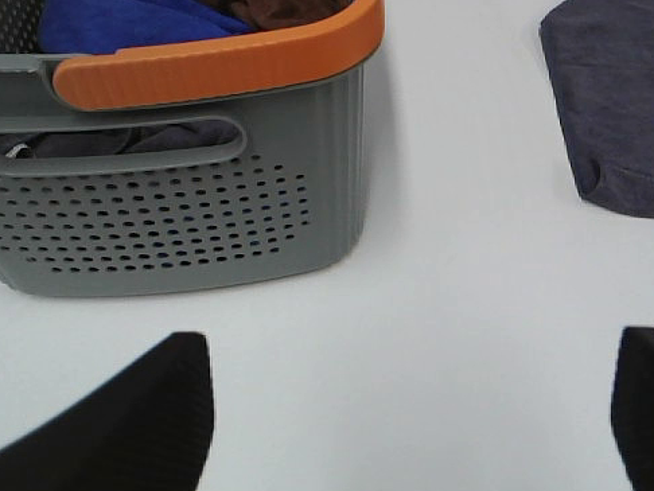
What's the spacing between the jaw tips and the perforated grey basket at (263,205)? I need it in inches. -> I'd put it at 10.3 inches.
